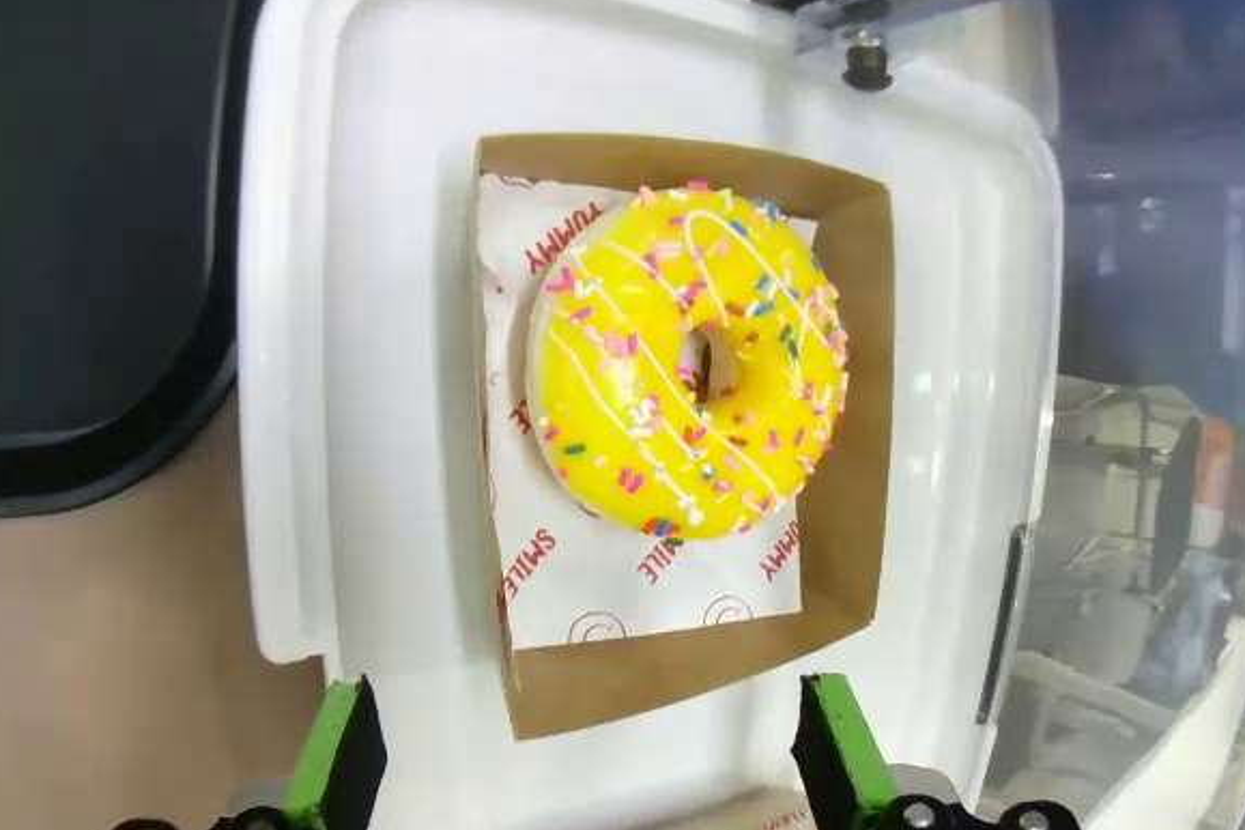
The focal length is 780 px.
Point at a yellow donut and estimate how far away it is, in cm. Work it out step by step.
Position in the image: (674, 456)
Endpoints: (687, 188), (687, 536)
Apparent size = 536 - 188 = 348 px
Actual size ≈ 8.9 cm
Depth = focal length × actual size / apparent size = 780 × 8.9 / 348 = 19.9 cm
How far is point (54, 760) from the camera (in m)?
0.157
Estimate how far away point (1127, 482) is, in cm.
37.3
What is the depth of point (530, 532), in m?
0.212
